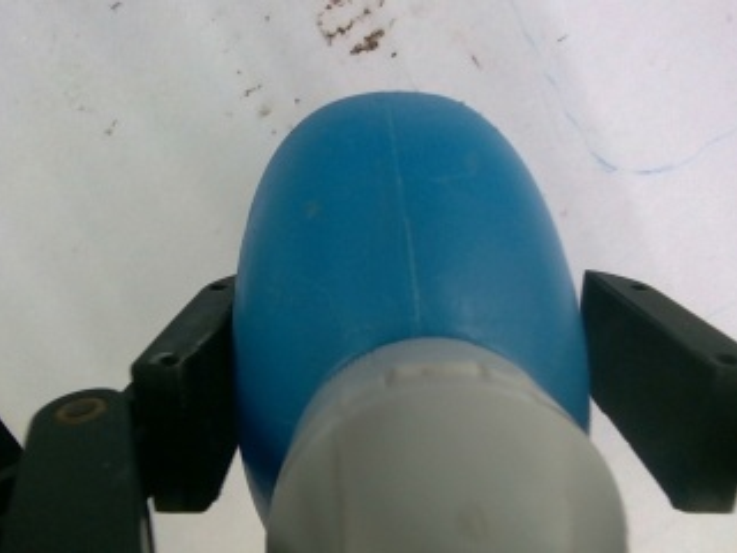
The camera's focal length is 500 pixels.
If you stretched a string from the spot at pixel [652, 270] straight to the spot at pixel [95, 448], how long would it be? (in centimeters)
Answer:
23.9 cm.
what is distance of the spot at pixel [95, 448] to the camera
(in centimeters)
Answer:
6.6 cm.
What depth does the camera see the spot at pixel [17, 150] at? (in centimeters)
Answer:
22.1 cm.
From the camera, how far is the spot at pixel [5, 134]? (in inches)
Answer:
8.7 in.
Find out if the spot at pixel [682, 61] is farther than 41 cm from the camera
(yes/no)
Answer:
No.
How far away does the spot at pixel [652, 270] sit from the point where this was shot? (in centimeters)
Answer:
23.2 cm.
